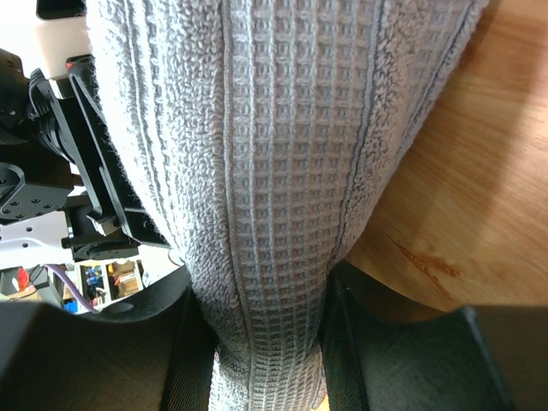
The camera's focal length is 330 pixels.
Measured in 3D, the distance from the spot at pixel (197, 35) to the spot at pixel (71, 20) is 13.0 centimetres.
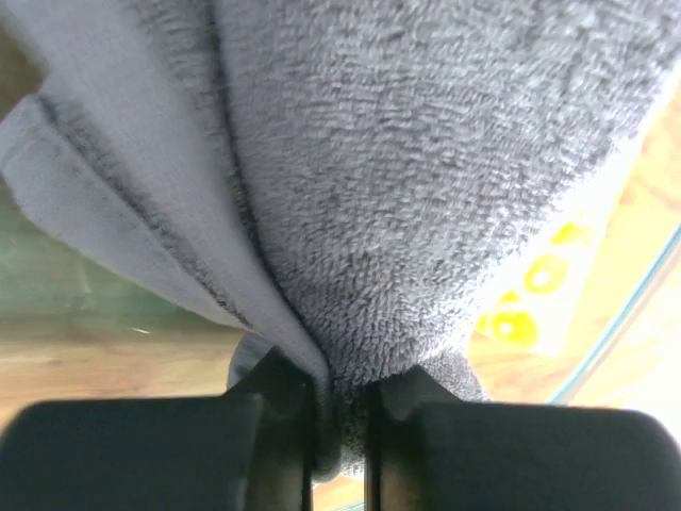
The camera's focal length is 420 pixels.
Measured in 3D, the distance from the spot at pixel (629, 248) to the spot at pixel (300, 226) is 46.5 centimetres.
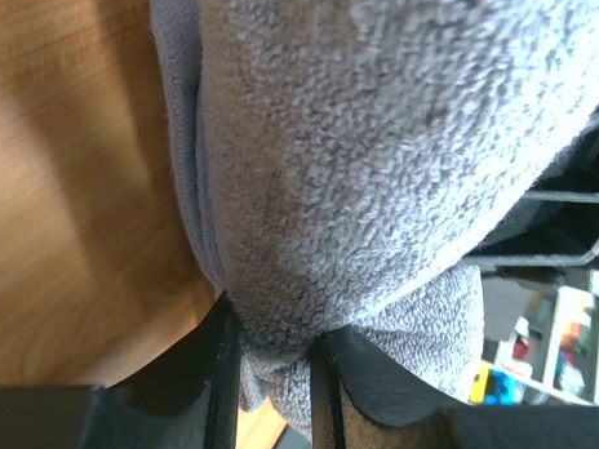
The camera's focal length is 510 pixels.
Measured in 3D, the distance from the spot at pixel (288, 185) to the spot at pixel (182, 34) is 3.8 centimetres.
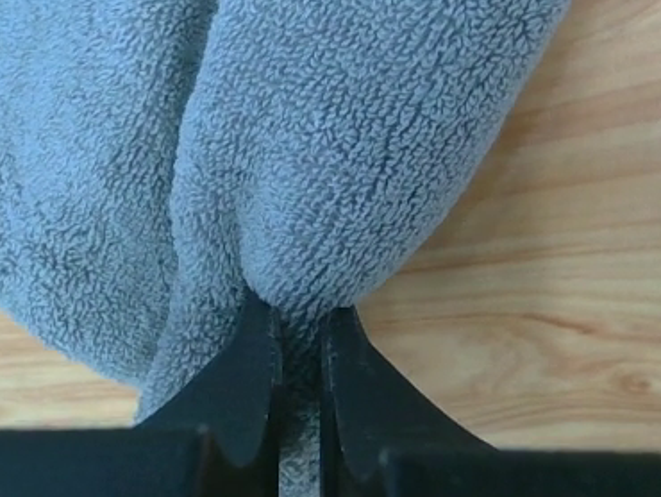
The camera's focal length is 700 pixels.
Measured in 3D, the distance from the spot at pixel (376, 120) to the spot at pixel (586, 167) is 4.7 centimetres.
